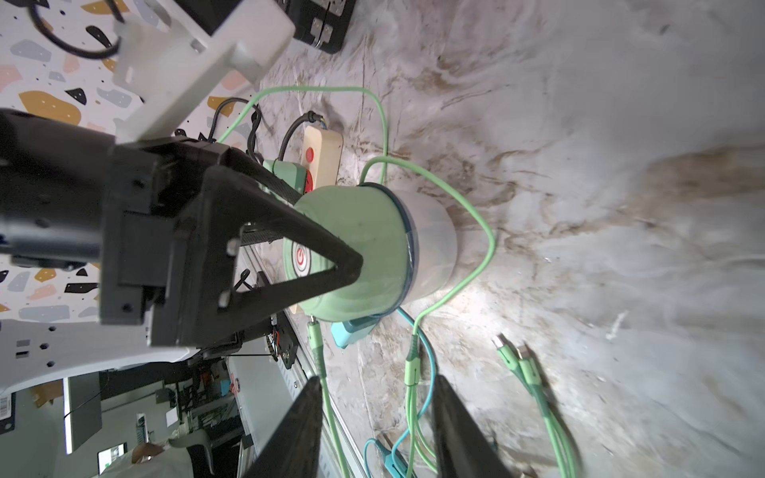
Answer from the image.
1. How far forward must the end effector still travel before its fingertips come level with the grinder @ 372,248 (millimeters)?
71
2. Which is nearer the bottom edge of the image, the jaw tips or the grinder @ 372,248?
the jaw tips
